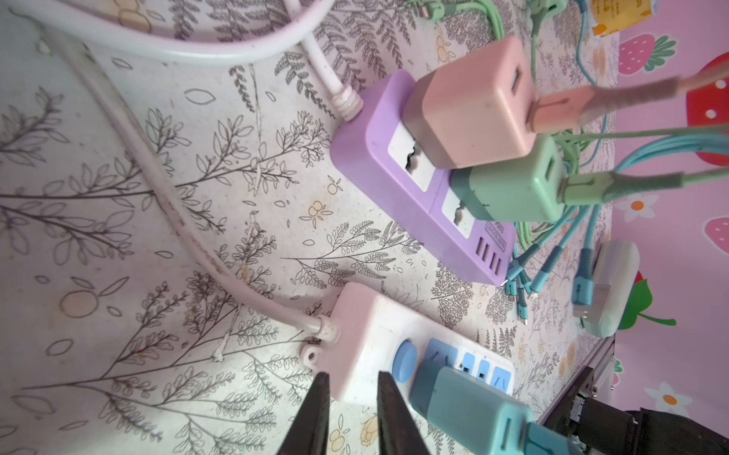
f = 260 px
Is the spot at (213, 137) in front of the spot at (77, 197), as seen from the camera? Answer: No.
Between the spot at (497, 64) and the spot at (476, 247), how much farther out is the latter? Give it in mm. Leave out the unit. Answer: 80
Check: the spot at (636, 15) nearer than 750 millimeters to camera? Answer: Yes.
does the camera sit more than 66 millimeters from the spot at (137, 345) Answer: Yes.
